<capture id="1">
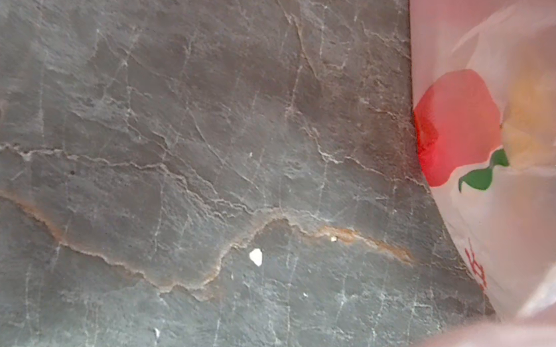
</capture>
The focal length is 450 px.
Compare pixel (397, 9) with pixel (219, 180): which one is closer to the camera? pixel (219, 180)
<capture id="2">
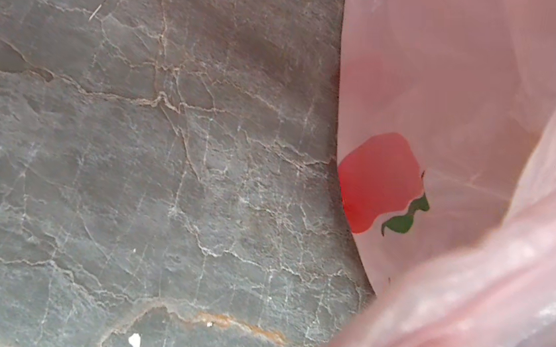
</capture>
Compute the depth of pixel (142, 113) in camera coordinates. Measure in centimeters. 21.4 centimeters
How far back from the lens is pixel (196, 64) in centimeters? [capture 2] 23.1 centimeters
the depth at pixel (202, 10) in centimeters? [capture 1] 17.6 centimeters
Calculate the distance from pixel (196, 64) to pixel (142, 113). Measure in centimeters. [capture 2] 3.9 centimeters
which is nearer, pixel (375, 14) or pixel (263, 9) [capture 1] pixel (263, 9)
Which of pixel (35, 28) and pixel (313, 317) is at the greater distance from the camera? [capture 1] pixel (313, 317)
